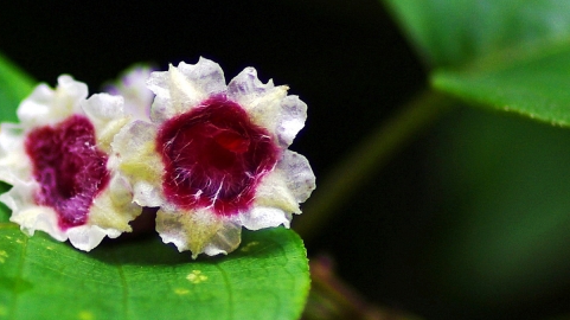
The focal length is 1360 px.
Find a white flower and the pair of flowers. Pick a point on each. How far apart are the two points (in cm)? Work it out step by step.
White flower: at (215, 155), depth ≈ 8.2 cm
Pair of flowers: at (153, 158), depth ≈ 8.0 cm
Gap in the image plane ≈ 0.4 cm
Depth gap = 8.2 - 8.0 = 0.2 cm
Distance = √(gap in the image plane² + depth gap²) = √(0.4² + 0.2²) = 0.4 cm
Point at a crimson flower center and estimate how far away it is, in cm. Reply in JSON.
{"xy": [215, 157], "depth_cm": 8.2}
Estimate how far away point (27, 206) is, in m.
0.083
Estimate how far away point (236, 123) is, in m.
0.081
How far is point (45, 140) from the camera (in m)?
0.086
